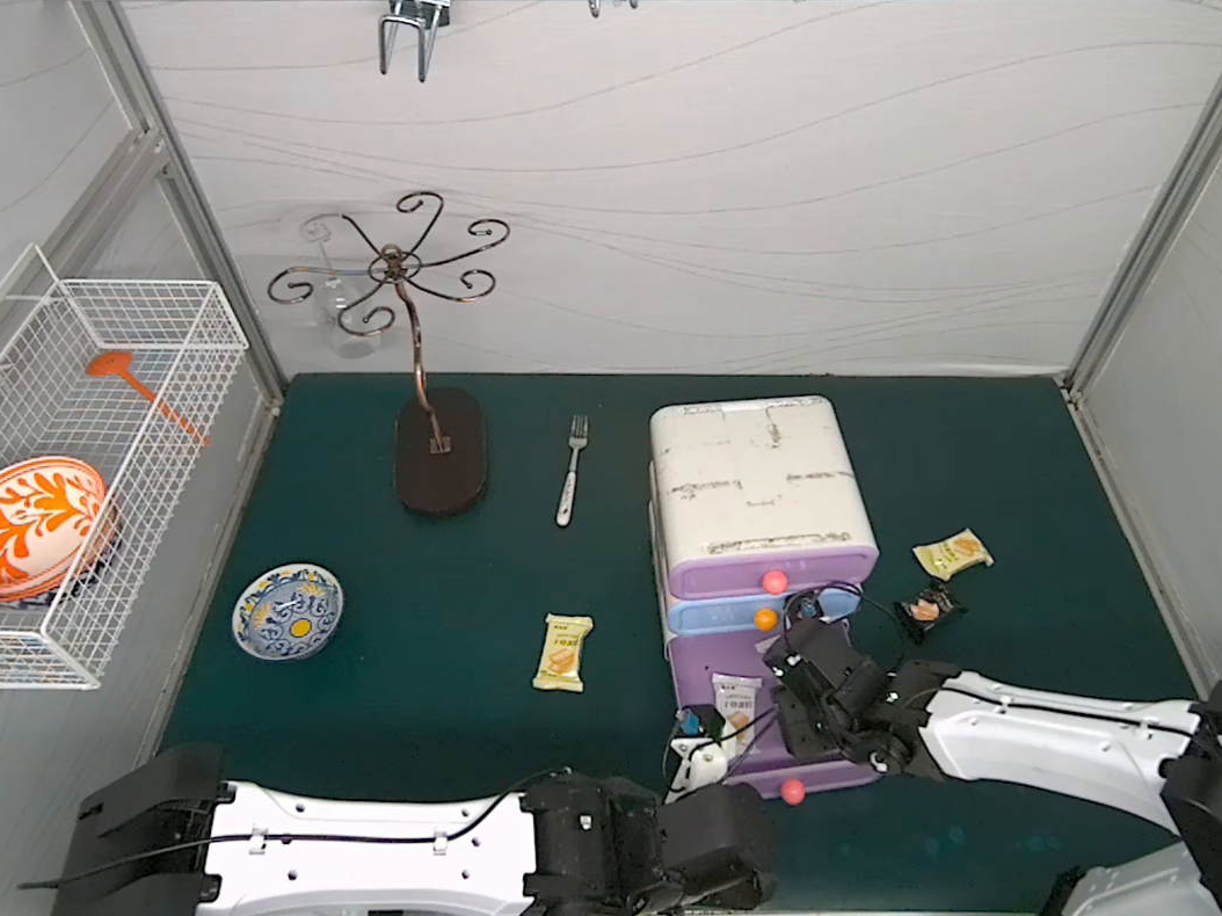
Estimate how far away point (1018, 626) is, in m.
0.997
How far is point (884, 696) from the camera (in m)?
0.664
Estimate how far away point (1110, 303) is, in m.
1.154
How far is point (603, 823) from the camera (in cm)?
54.6
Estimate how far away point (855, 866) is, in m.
0.822
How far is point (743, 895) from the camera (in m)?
0.547
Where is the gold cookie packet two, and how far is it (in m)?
(945, 559), 1.031 m
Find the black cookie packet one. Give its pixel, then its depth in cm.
(917, 618), 98.4 cm
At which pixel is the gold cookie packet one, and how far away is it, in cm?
(562, 647), 94.8 cm
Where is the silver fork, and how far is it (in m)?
(577, 435), 1.162 m
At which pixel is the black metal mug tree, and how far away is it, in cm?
(439, 445), 112.9 cm
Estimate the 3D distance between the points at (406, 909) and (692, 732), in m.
0.276
